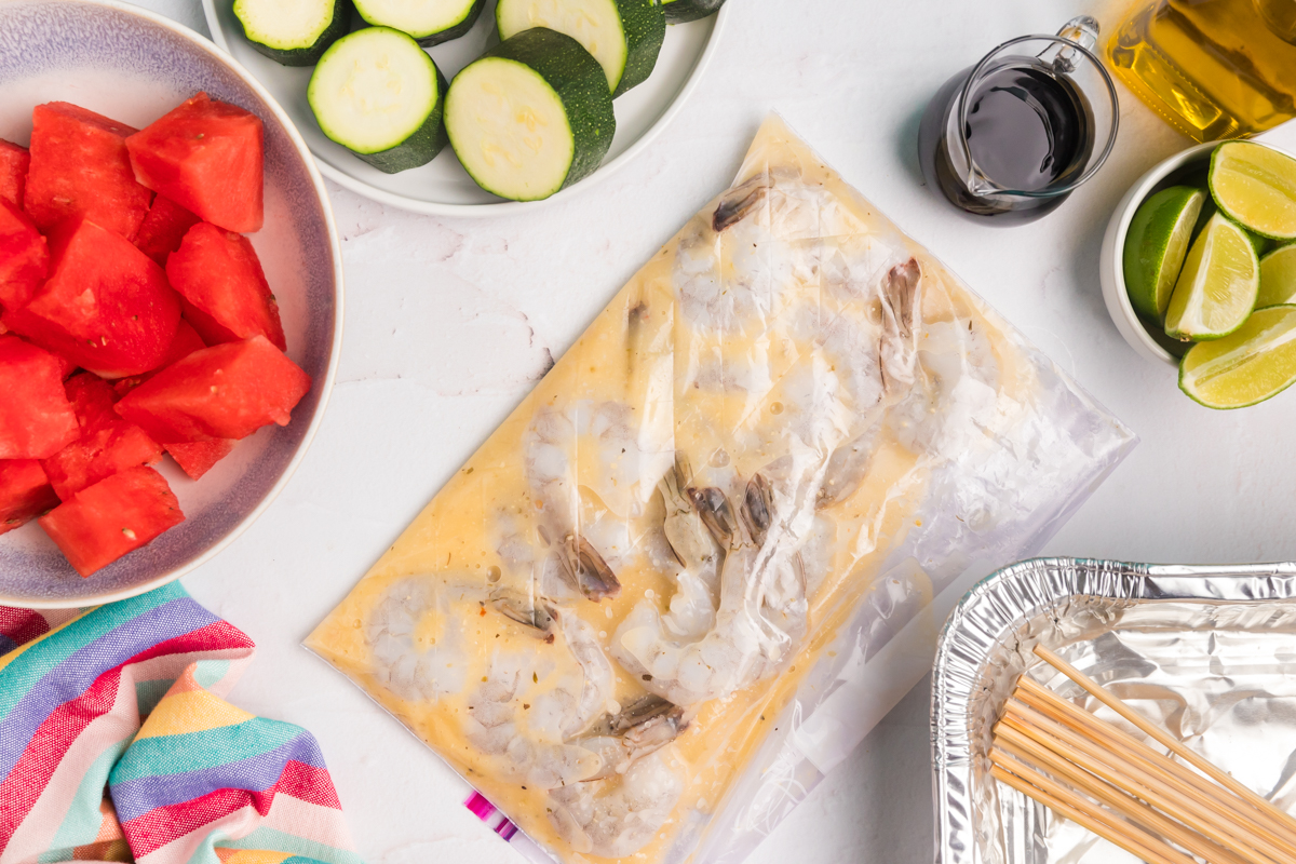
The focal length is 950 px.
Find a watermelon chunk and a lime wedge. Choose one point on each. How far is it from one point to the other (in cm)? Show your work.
Watermelon chunk: pixel (218, 393), depth ≈ 29.5 cm
Lime wedge: pixel (1159, 246), depth ≈ 36.2 cm
Gap across the image ≈ 33.3 cm
Depth gap = 36.2 - 29.5 = 6.7 cm
Straight-line distance = √(gap across the image² + depth gap²) = √(33.3² + 6.7²) = 34.0 cm
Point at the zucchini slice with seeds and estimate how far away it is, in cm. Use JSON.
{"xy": [530, 116], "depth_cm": 32.5}
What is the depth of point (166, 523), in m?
0.315
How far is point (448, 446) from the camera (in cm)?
38.5
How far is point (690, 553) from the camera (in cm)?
37.1
